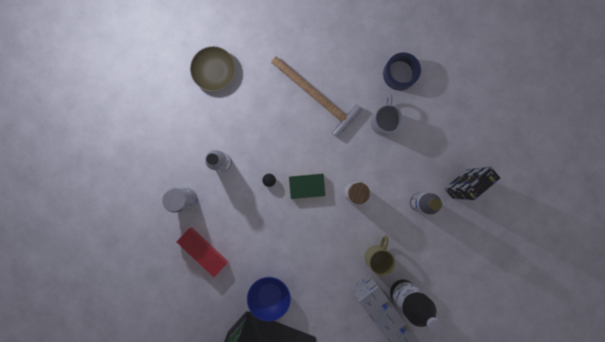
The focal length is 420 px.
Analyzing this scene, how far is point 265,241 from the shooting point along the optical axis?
123.4 centimetres

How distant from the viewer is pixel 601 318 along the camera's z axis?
1228 mm

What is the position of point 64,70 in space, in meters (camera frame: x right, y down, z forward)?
(-0.702, -0.296, 1.251)

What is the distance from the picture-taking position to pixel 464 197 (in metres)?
1.128

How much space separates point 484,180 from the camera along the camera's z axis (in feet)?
3.546

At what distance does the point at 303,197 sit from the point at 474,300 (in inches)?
22.85

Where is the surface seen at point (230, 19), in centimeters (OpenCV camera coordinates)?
(-21.5, -45.0, 125.8)

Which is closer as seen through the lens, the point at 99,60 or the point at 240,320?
the point at 240,320

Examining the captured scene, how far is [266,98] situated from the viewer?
125.0cm

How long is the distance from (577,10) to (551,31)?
10.1 centimetres

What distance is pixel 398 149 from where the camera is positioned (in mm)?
1245

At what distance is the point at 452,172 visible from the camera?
124.3 centimetres

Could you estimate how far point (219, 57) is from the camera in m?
1.247

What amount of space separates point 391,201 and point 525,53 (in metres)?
0.594

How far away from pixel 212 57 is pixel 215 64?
2.3 cm

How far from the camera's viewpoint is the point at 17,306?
122.6 centimetres

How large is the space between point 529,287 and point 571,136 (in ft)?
1.512

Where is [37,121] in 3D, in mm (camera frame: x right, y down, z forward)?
(-778, -146, 1246)

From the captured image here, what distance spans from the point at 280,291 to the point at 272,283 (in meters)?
0.032

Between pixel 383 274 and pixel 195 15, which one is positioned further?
pixel 195 15
